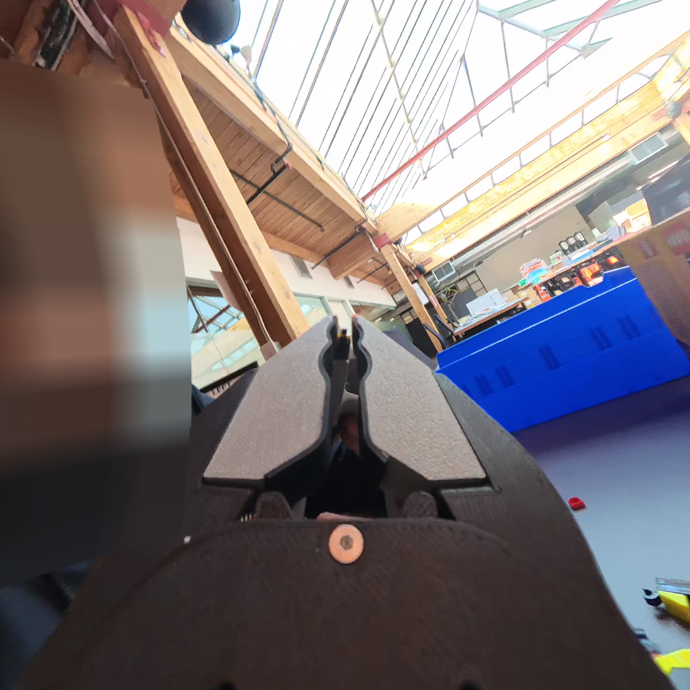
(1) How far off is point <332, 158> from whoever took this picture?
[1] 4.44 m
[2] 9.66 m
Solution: [1]
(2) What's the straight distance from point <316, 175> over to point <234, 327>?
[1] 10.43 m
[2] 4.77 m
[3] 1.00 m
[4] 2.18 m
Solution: [4]
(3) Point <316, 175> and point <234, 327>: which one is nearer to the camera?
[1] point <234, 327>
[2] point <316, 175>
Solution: [2]
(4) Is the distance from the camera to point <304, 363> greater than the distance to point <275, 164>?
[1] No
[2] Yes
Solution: [1]
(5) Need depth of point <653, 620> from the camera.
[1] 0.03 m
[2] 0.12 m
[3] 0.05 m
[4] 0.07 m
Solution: [2]
